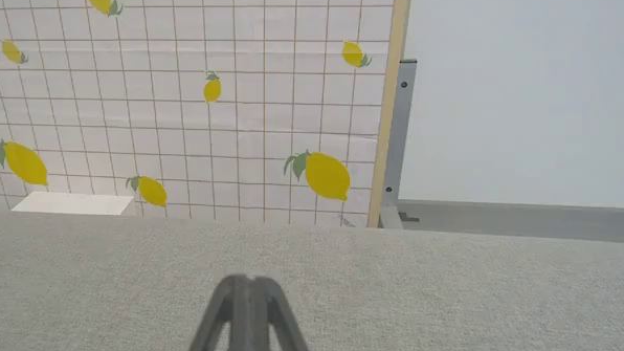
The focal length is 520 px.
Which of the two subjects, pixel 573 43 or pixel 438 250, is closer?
pixel 438 250

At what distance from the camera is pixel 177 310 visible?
31.4 centimetres

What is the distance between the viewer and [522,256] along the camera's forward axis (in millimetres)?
416

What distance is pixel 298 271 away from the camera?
0.370 m

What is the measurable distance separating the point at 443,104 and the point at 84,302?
87.3 centimetres

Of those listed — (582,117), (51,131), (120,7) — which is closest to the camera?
(120,7)

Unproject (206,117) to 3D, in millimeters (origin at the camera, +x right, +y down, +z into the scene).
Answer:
(-186, -101, 919)

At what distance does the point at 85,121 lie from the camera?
0.927m

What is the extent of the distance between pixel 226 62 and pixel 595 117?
695 mm

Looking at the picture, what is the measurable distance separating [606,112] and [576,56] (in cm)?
12.9

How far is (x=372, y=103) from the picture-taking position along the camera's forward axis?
0.900 metres

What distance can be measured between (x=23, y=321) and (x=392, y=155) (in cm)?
85.2

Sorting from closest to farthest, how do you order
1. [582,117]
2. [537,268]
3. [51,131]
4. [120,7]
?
1. [537,268]
2. [120,7]
3. [51,131]
4. [582,117]

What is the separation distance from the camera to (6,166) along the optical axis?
0.970 metres

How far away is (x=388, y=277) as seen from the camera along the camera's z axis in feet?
1.211

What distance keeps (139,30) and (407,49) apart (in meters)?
0.486

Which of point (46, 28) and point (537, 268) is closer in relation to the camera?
point (537, 268)

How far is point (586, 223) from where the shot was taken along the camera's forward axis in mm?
1155

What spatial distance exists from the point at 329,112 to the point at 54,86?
0.496m

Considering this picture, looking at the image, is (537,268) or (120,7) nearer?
(537,268)

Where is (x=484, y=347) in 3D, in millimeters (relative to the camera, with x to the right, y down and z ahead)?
(98, 99, 303)

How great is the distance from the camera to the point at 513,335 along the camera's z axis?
31.5 cm

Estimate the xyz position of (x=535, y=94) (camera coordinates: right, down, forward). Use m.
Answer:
(0.408, -0.143, 1.053)
